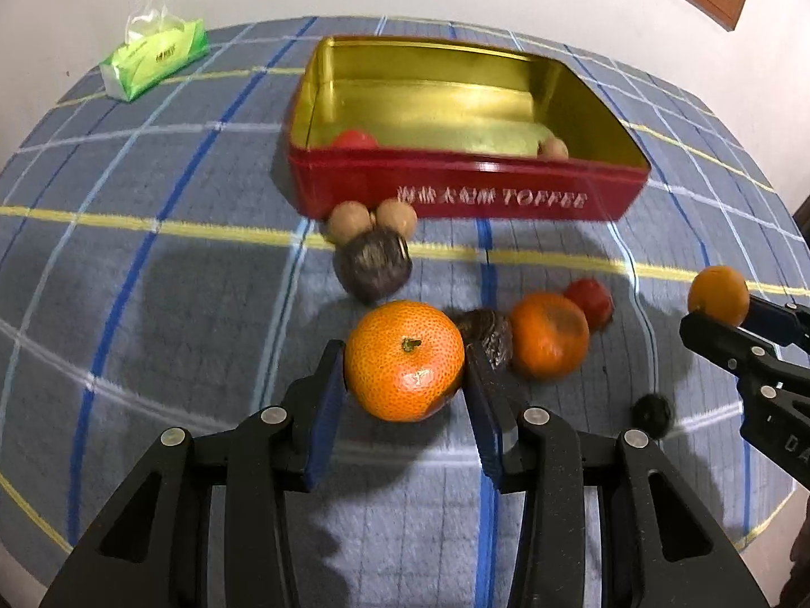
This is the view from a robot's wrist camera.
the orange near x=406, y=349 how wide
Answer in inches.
Roughly 1.5 inches.
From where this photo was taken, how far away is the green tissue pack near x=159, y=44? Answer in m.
0.274 meters.
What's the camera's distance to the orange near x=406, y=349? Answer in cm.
10.1 centimeters or so.
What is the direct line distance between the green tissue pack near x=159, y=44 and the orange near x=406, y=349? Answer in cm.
They're about 43.9 centimeters apart.
